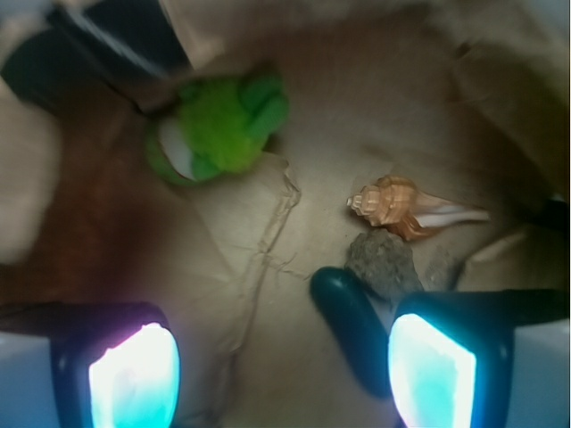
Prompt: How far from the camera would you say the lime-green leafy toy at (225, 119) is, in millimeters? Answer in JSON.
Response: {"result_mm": 127}

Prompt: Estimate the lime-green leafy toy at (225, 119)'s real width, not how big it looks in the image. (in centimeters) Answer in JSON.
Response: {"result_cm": 4.1}

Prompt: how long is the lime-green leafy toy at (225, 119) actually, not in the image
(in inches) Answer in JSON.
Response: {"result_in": 2.7}

